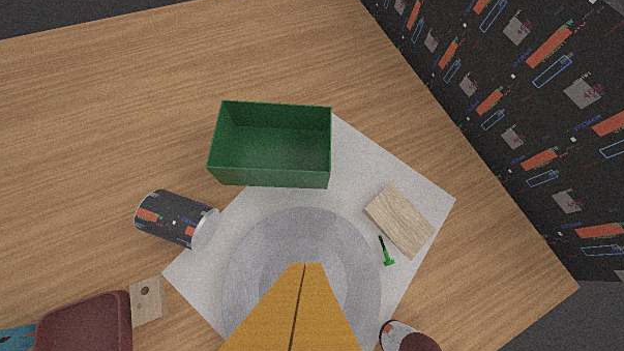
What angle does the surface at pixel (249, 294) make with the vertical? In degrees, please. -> 73
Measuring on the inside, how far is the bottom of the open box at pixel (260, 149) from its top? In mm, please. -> 91
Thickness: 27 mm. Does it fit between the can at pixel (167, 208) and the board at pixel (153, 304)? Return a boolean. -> True
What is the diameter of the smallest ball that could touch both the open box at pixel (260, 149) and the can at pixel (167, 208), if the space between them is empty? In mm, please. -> 49
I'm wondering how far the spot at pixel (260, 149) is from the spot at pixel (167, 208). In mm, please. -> 200
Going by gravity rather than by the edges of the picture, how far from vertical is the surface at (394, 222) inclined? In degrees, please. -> 78
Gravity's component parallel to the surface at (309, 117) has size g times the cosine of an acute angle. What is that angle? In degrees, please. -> 0
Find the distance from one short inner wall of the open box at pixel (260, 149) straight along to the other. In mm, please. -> 204
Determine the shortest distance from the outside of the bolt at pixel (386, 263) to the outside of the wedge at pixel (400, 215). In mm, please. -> 8
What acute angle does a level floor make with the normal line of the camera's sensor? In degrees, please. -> 70
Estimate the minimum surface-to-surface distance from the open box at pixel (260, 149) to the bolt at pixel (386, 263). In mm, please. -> 132
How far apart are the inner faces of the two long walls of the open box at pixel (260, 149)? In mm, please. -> 133
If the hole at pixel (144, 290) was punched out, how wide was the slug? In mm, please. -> 12
